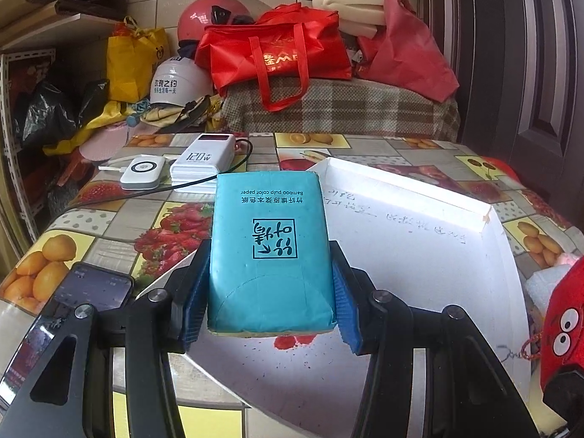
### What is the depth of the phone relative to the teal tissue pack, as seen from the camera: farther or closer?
Farther.

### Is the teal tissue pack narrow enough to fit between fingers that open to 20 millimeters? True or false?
False.

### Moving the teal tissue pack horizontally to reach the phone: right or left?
Left.

